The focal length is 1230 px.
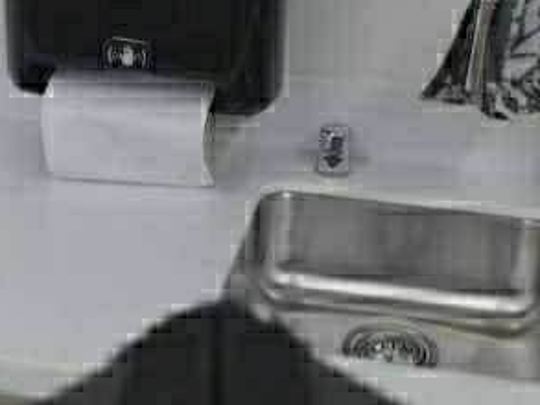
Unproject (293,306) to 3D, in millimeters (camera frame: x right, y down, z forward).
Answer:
(27, 118, 1388)

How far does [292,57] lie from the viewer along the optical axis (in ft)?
4.717

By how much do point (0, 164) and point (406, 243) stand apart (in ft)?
1.526

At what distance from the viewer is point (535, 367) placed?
1.287 meters

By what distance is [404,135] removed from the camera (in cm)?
144.4

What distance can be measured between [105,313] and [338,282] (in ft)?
1.269

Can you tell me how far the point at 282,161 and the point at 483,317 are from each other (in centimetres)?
29.5

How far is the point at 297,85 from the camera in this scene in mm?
1443

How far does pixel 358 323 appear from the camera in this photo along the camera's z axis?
4.496ft

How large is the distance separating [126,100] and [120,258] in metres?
0.202

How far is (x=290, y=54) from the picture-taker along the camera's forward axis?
143.6 cm

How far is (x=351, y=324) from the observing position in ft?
4.483

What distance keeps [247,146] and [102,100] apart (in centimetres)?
22.8

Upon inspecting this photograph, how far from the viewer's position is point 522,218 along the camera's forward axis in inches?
53.07

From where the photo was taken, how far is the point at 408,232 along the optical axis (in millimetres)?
1372

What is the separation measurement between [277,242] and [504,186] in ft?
0.880

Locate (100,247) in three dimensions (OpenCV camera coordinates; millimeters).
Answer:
(-167, 44, 1203)

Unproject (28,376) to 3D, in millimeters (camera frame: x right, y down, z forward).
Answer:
(-201, 144, 1005)
